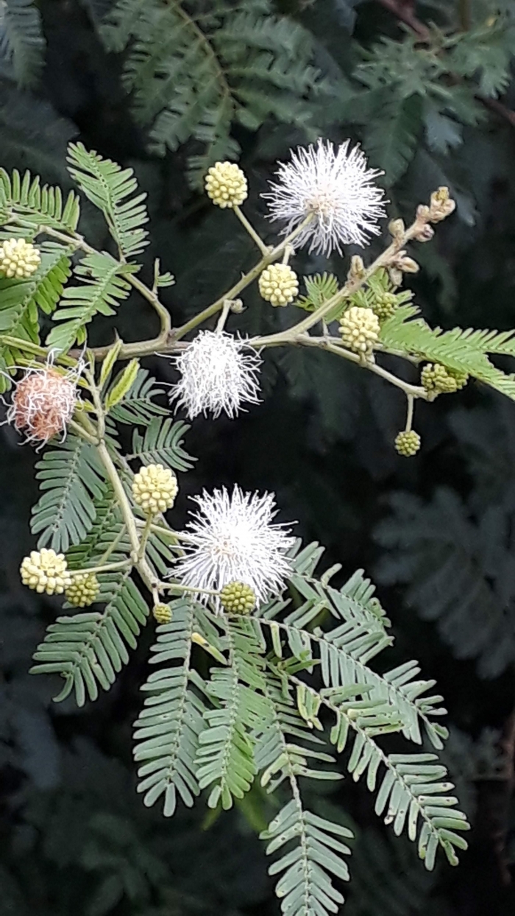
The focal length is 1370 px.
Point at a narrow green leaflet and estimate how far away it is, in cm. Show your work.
Pixel: (170, 718)
Edge pixels: (165, 815), (179, 599)
Apparent span = sqrt((179 - 165)^2 + (815 - 599)^2) = 216 px
Physical span: about 3.4 cm
Depth = focal length * physical span / apparent span = 1370 * 3.4 / 216 = 21.6 cm
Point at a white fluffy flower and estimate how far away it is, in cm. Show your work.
Pixel: (327, 197)
Edge pixels: (277, 171), (379, 229)
Apparent span = sqrt((379 - 277)^2 + (229 - 171)^2) = 117 px
Physical span: about 2.0 cm
Depth = focal length * physical span / apparent span = 1370 * 2.0 / 117 = 23.4 cm
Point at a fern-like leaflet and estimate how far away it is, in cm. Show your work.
Pixel: (67, 494)
Edge pixels: (55, 550), (78, 437)
Apparent span = sqrt((78 - 55)^2 + (550 - 437)^2) = 115 px
Physical span: about 1.9 cm
Depth = focal length * physical span / apparent span = 1370 * 1.9 / 115 = 22.6 cm
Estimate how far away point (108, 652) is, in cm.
23.0
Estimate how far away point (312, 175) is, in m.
0.237
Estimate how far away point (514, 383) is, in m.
0.216
